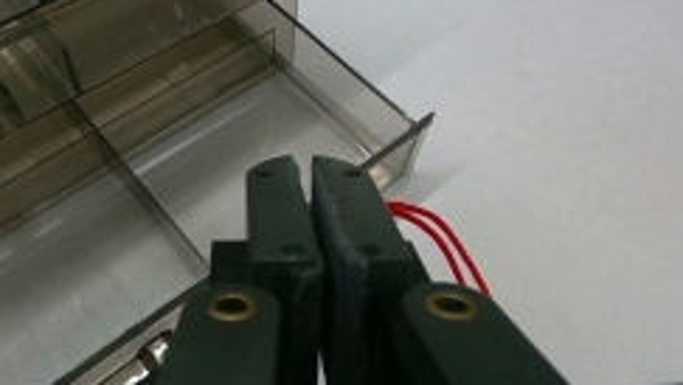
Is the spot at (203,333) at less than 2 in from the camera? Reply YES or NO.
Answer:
NO
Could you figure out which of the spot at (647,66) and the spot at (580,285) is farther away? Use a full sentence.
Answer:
Comparing the spot at (580,285) and the spot at (647,66), the more distant object is the spot at (647,66).
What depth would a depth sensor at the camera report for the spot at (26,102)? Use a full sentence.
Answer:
The photo places the spot at (26,102) at a depth of 6.1 in.
